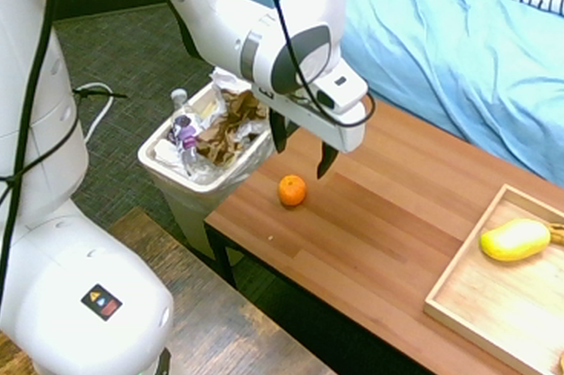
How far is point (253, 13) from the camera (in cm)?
76.8
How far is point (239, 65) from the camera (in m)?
0.763
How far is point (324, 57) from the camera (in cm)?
78.3
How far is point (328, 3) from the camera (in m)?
0.780
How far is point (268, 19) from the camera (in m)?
0.759
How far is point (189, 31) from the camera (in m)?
0.767
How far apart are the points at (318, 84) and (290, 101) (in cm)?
9.6
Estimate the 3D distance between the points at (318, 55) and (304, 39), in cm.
3.2
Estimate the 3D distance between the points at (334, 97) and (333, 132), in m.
0.075
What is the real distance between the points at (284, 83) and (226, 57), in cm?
8.3
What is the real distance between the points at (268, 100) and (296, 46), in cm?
24.3
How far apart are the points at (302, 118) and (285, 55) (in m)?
0.217
